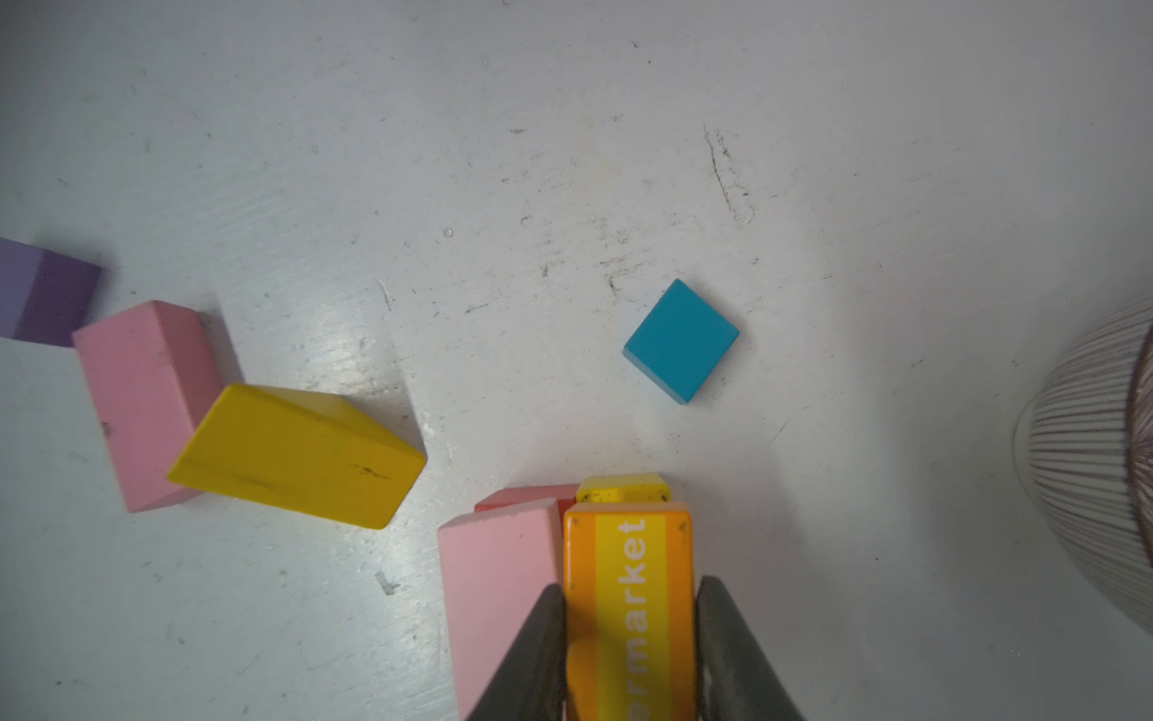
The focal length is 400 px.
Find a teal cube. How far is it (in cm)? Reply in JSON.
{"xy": [682, 339], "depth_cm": 13.7}
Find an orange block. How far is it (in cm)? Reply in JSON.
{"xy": [630, 579], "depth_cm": 8.0}
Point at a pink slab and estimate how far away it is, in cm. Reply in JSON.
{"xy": [146, 354], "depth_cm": 13.2}
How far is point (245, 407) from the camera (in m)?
0.11
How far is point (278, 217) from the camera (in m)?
0.15
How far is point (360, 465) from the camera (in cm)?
13.1
